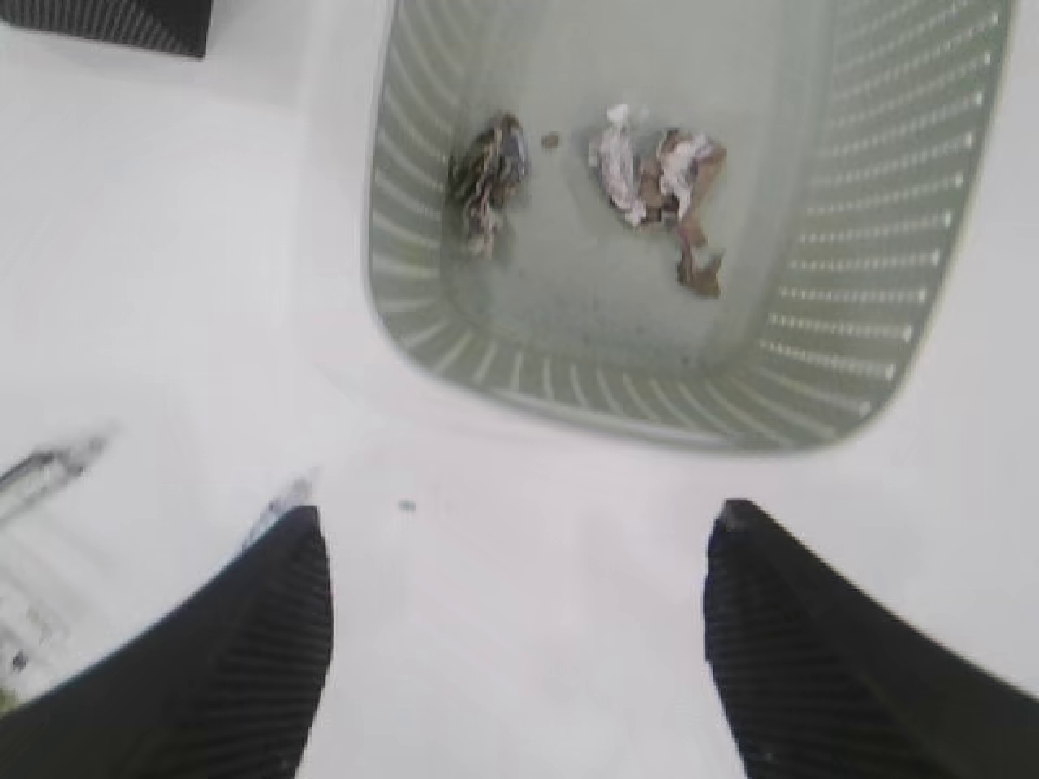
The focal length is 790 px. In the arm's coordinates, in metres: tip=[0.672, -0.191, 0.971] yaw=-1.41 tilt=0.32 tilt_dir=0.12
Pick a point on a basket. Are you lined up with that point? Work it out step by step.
Basket: pixel (408, 244)
Spot straight below the gripper: (503, 421)
Offset right in the picture ~ -0.029 m
Offset up in the picture ~ 0.047 m
Picture right, in the arm's axes = (cos(yaw), sin(yaw)) = (cos(-1.41), sin(-1.41)) = (0.160, -0.987)
Picture up, in the arm's axes = (-sin(yaw), cos(yaw)) = (0.987, 0.160)
Move = offset right * picture right + offset up * picture up = -0.029 * (0.160, -0.987) + 0.047 * (0.987, 0.160) = (0.042, 0.036) m
New position = tip + move = (0.672, -0.191) + (0.042, 0.036) = (0.714, -0.155) m
Length of the move = sqrt(0.042**2 + 0.036**2) = 0.055 m
Lined up (within 0.02 m)? 0.055 >= 0.02, so no
